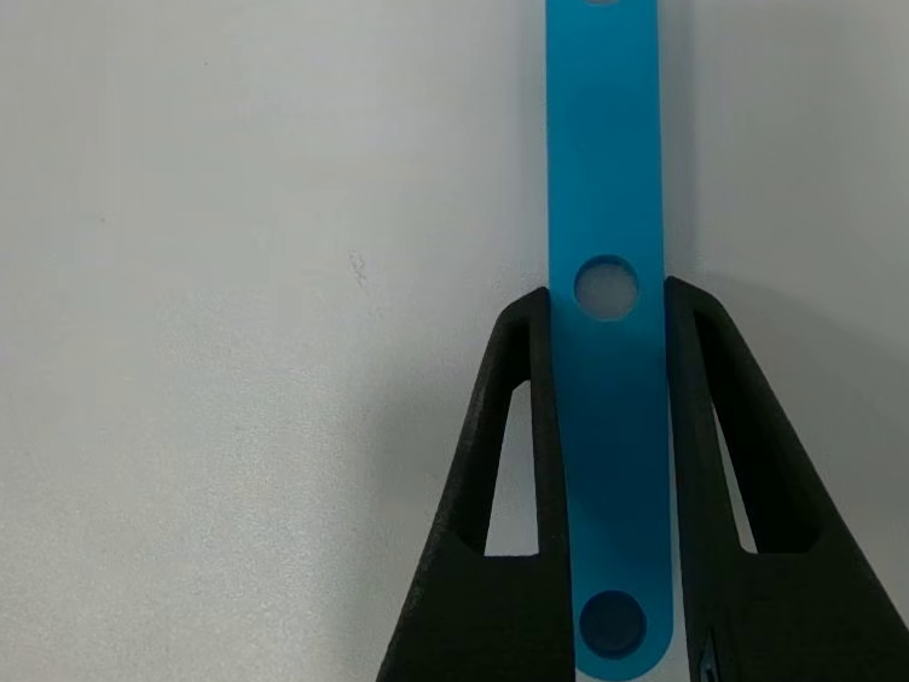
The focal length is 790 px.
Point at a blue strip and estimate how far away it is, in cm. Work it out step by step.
Pixel: (602, 36)
Opposite edges: (552, 304), (662, 301)
Apparent span = √((662 - 552)² + (304 - 301)²) = 110 px
Actual span ≈ 1.7 cm
Distance = focal length · actual span / apparent span = 790 · 1.7 / 110 = 12.2 cm
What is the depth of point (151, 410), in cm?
13.2
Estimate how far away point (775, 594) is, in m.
0.08
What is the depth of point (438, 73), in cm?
13.4
